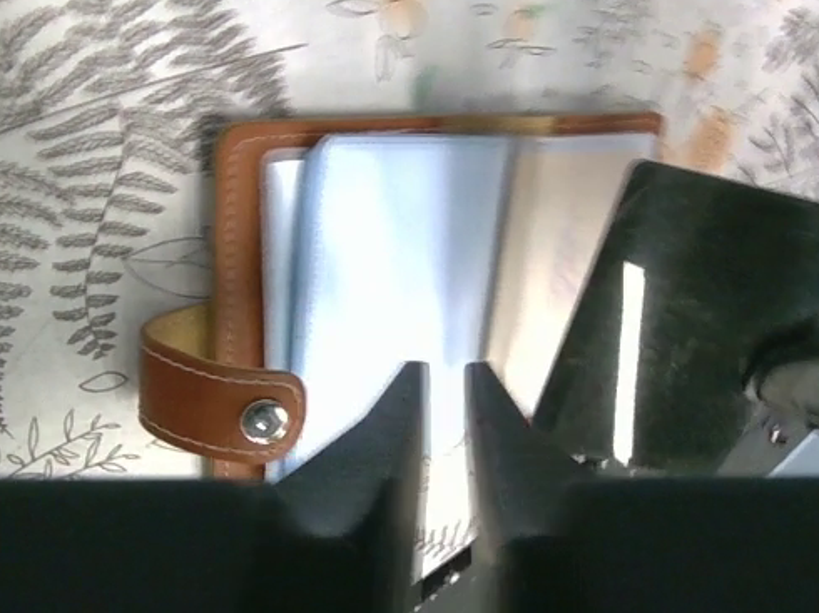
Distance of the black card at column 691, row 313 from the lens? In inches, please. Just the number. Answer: 6.4
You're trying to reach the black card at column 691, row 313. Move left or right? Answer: right
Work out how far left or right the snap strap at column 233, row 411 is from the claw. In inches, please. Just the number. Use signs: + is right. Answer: -1.7
